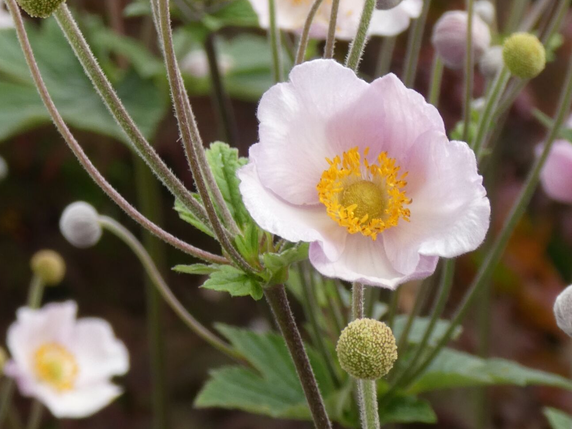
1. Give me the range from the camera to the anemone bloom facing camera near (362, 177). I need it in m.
Somewhere near 0.484 meters.
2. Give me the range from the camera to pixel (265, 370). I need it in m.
Somewhere near 0.579 meters.
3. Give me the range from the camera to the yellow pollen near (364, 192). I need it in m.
Somewhere near 0.479 meters.
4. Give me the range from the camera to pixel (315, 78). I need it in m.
Somewhere near 0.458 meters.
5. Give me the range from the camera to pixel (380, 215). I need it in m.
Somewhere near 0.475 meters.
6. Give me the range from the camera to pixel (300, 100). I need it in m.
Somewhere near 0.462 meters.
